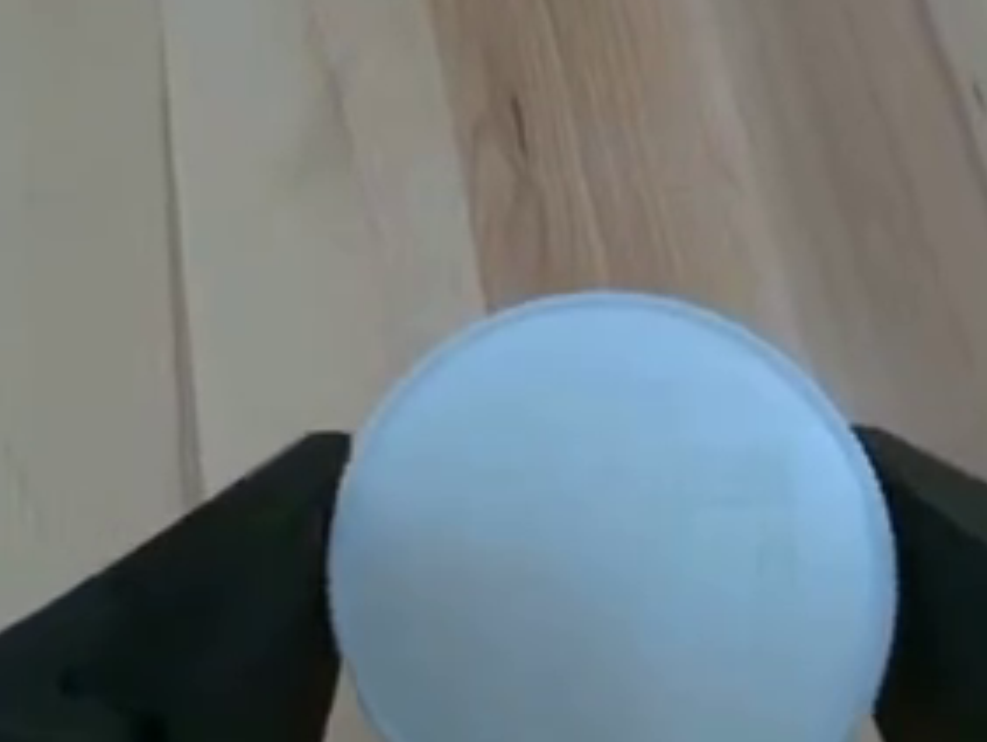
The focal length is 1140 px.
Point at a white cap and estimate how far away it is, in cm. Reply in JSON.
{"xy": [614, 554], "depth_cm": 8.7}
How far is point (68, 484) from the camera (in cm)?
15.9
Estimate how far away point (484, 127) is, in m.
0.174
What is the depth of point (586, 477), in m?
0.089
